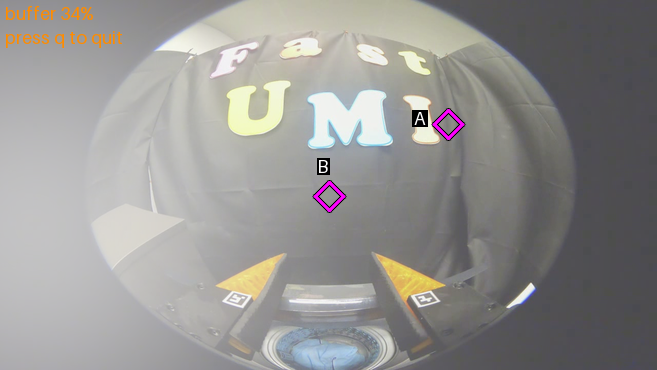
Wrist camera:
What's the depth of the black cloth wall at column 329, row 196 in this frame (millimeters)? Approximately 705 mm
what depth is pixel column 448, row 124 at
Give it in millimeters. Approximately 646 mm
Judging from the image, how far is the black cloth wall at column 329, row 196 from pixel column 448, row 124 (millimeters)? Approximately 747 mm
